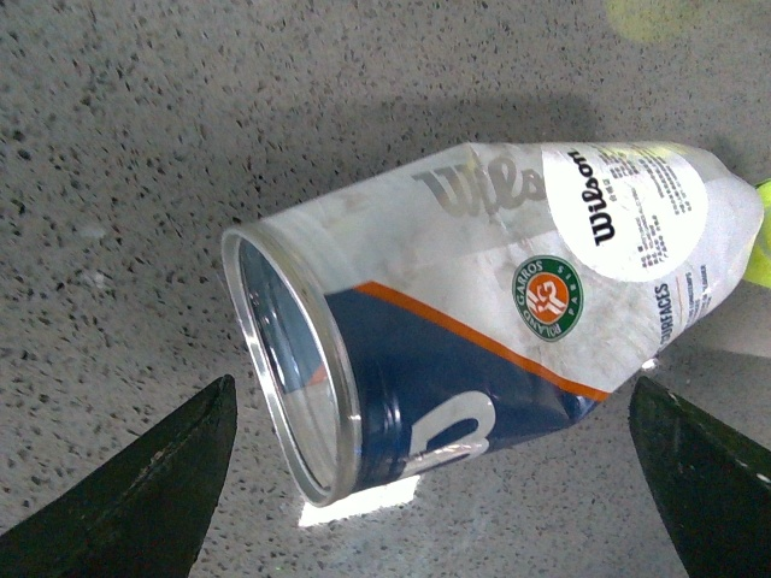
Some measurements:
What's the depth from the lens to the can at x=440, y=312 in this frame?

117 mm

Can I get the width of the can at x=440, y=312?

91 mm

